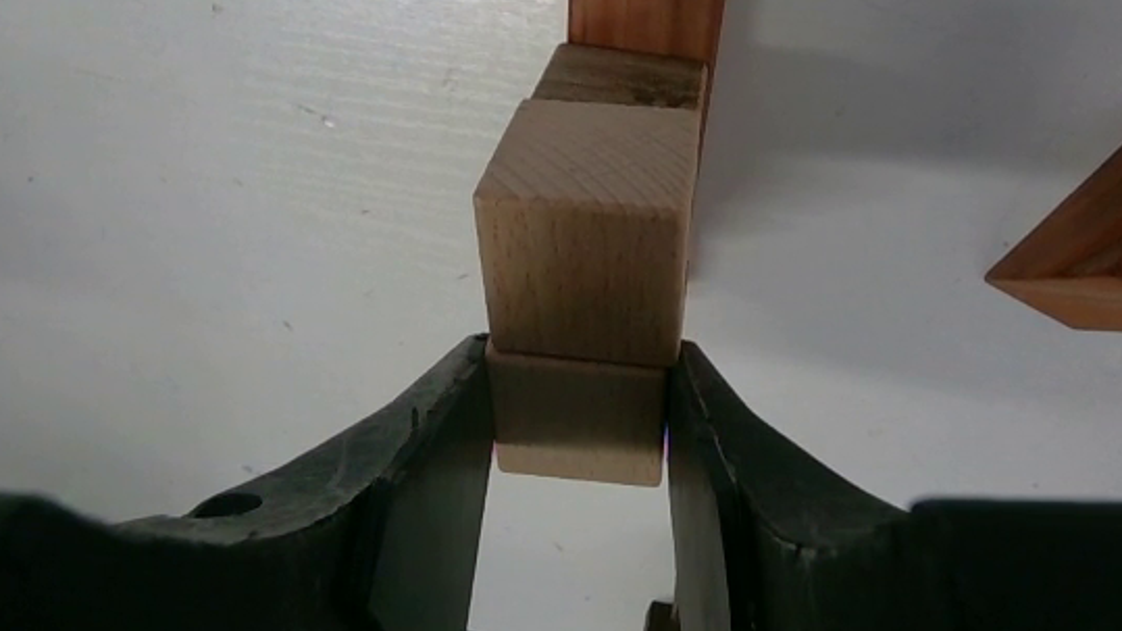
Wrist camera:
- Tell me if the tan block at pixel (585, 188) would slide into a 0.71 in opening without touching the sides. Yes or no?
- No.
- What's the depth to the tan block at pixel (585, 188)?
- 0.115 m.
